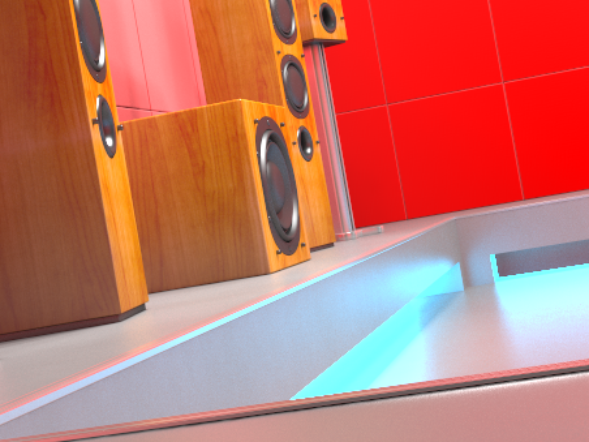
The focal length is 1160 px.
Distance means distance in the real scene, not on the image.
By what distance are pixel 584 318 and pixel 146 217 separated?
3.51ft

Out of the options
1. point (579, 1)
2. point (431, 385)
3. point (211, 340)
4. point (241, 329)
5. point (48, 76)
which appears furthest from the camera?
point (579, 1)

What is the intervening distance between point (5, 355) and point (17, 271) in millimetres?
268

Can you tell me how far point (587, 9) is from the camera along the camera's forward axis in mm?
4692

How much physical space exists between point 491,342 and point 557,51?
2420 millimetres

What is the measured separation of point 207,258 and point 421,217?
8.65 feet

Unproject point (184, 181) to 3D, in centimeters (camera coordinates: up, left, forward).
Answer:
(8, 22, 237)

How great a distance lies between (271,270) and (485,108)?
8.76ft

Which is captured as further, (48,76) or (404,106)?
(404,106)

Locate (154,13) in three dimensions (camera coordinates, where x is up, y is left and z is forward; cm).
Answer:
(68, 46, 376)

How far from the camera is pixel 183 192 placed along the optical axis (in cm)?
238

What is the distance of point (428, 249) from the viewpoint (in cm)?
329

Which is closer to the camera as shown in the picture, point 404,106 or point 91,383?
point 91,383

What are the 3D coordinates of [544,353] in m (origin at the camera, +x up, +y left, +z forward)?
(-0.27, -0.50, 2.31)

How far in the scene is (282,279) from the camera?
2.08m

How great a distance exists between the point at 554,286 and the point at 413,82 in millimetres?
1547

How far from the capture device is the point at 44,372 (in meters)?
1.17

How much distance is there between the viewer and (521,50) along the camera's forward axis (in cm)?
476

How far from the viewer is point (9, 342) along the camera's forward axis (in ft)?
5.57

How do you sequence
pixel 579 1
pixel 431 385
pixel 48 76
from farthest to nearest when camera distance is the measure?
pixel 579 1 → pixel 48 76 → pixel 431 385

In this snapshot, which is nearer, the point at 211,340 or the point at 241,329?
the point at 211,340

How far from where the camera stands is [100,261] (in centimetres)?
171

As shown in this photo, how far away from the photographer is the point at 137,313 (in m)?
1.84
